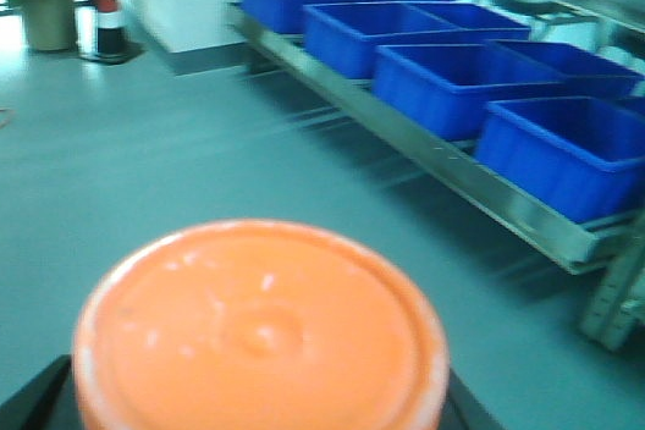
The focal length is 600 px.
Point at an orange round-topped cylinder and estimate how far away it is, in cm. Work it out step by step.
Location: (260, 345)
Edge pixels: (75, 379), (447, 379)
Span in pixels = 447 − 75 = 372 px
Actual span ≈ 5.1 cm
Distance = focal length × actual span / span in pixels = 600 × 5.1 / 372 = 8.2 cm
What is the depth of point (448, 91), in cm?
167.4
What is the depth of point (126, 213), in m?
2.001
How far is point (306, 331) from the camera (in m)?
0.089
